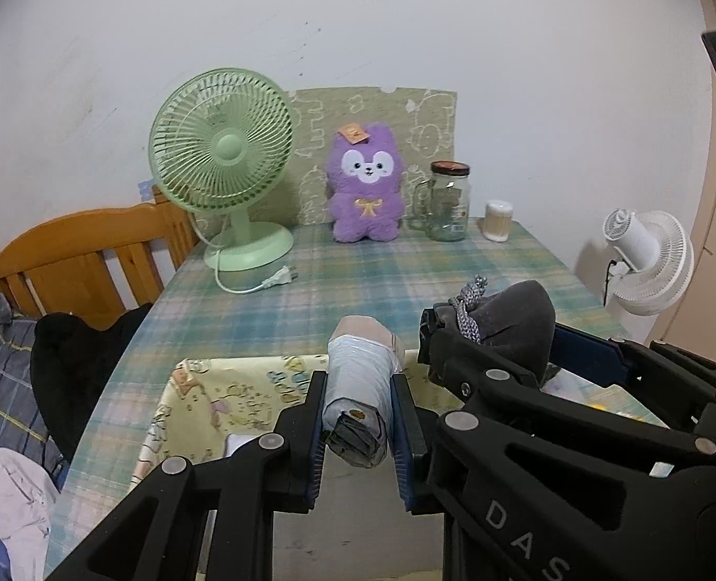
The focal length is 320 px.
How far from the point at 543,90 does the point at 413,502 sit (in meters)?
0.78

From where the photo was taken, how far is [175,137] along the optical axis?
13.30 inches

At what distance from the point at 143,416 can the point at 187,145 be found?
1.109 ft

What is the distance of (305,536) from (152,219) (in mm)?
662

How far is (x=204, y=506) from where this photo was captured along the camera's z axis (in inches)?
2.27

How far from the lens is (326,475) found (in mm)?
219

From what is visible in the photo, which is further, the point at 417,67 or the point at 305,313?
the point at 417,67

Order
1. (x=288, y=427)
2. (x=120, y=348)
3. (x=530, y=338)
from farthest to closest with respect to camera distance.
(x=120, y=348), (x=530, y=338), (x=288, y=427)

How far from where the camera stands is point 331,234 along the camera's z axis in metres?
0.61

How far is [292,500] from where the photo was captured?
0.06 metres

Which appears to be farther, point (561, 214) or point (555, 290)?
point (561, 214)

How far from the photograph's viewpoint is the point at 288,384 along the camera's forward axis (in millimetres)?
211

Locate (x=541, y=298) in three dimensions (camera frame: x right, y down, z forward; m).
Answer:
(0.078, 0.003, 0.120)

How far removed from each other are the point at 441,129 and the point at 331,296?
414 millimetres

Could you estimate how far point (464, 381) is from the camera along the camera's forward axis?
0.10 metres

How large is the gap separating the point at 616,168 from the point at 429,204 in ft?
2.00

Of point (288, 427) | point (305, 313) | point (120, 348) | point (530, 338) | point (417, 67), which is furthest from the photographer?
point (120, 348)

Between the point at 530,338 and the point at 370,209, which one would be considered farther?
the point at 370,209

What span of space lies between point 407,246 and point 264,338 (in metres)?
0.31

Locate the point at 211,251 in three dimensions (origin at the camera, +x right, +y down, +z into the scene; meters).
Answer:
(-0.267, -0.072, 0.538)

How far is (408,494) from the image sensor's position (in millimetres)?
62

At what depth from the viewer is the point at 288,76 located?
19.39 inches

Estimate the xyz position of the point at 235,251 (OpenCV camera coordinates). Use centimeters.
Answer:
(-21.3, -6.9, 52.6)
